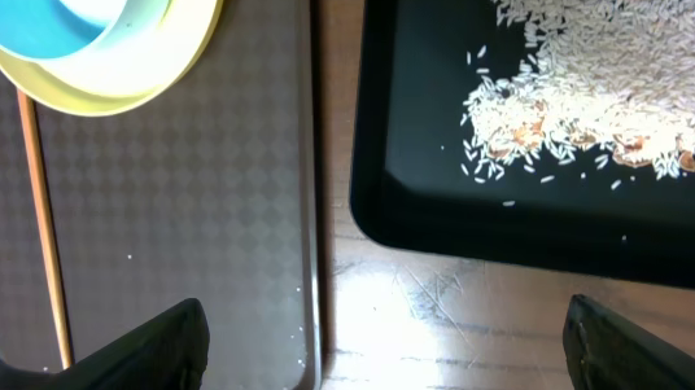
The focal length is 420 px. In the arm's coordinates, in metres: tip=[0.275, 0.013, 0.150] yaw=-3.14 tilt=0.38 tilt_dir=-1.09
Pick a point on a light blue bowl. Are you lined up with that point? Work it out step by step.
Light blue bowl: pixel (20, 14)
Going straight down, the gripper lands at: (427, 215)
Gap right in the picture ≈ -0.249 m
Gap up in the picture ≈ 0.120 m
Picture right, in the arm's axes = (cos(yaw), sin(yaw)) = (cos(-3.14), sin(-3.14)) = (-1.000, -0.002)
Picture up, in the arm's axes = (-sin(yaw), cos(yaw)) = (0.002, -1.000)
Move = gap right × picture right + gap up × picture up = -0.249 × (-1.000, -0.002) + 0.120 × (0.002, -1.000) = (0.249, -0.120) m
New position = tip + move = (0.275, 0.013) + (0.249, -0.120) = (0.524, -0.107) m
Length of the move = √(0.249² + (-0.120)²) = 0.276 m
Lined up (within 0.02 m)? 0.276 ≥ 0.02, so no
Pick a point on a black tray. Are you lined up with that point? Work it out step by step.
Black tray: pixel (690, 232)
Going straight down, the gripper lands at: (427, 215)
Gap right in the picture ≈ 0.141 m
Gap up in the picture ≈ -0.004 m
Picture right, in the arm's axes = (cos(yaw), sin(yaw)) = (cos(-3.14), sin(-3.14)) = (-1.000, -0.002)
Picture up, in the arm's axes = (-sin(yaw), cos(yaw)) = (0.002, -1.000)
Move = gap right × picture right + gap up × picture up = 0.141 × (-1.000, -0.002) + (-0.004) × (0.002, -1.000) = (-0.141, 0.004) m
New position = tip + move = (0.275, 0.013) + (-0.141, 0.004) = (0.134, 0.017) m
Length of the move = √((-0.141)² + 0.004²) = 0.141 m
Lined up (within 0.02 m)? 0.141 ≥ 0.02, so no
